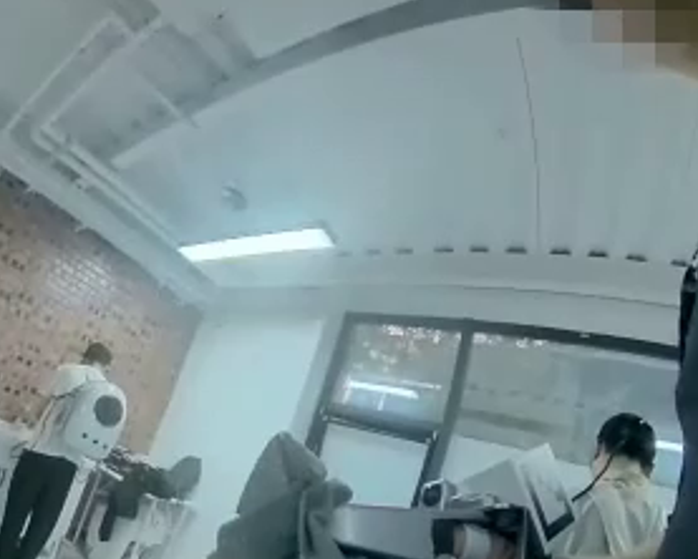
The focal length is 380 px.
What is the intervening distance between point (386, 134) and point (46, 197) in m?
2.296

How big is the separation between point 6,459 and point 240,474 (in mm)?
1708

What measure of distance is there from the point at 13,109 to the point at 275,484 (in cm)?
320.4

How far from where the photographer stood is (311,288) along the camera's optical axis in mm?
3365

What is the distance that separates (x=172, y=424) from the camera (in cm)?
296.5

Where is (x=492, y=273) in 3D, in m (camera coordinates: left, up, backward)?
(-0.954, 0.066, -2.772)

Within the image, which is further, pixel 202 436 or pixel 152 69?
pixel 202 436

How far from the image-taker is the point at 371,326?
330.2cm

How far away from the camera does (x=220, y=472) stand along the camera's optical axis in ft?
8.452

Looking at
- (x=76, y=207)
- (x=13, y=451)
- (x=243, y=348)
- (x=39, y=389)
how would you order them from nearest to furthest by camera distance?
(x=13, y=451)
(x=39, y=389)
(x=76, y=207)
(x=243, y=348)

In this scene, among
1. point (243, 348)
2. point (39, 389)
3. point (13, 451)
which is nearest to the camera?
point (13, 451)

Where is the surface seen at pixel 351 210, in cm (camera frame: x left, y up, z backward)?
(-2.4, 45.7, -273.4)

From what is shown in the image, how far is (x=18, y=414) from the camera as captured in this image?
6.012 feet

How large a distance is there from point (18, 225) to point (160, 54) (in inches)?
59.53

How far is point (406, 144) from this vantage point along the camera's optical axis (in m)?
2.196

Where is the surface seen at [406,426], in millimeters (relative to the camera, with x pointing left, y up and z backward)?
(-455, -1004, -2710)

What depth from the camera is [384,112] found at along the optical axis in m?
2.033

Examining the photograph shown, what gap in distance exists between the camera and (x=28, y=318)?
2.039m

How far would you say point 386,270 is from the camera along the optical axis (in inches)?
120.04

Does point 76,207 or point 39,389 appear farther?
point 76,207

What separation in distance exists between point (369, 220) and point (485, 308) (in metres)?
1.046

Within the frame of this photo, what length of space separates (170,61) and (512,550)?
7.640 feet
